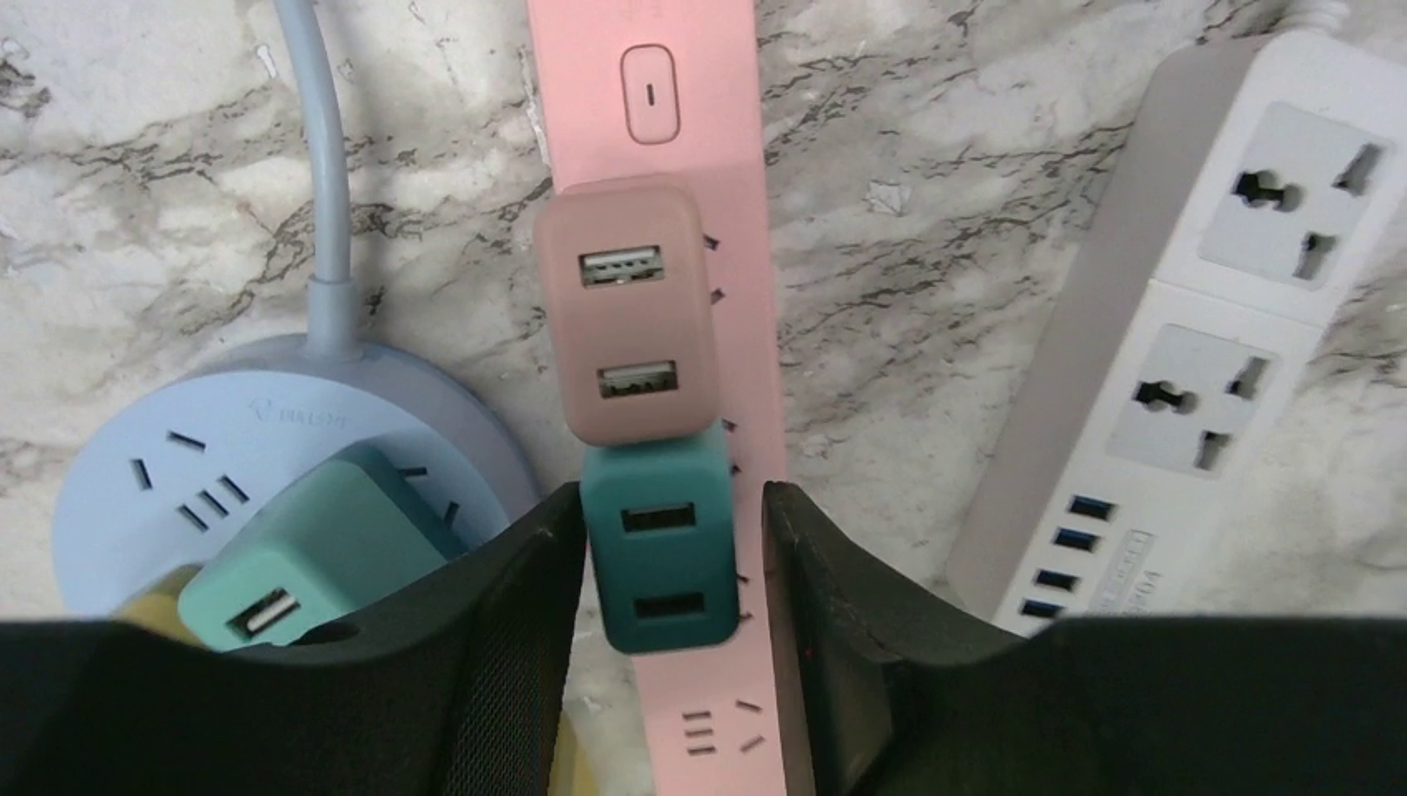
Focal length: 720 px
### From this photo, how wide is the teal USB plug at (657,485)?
~2.4 cm.

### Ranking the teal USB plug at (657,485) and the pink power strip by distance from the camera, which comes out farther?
The pink power strip.

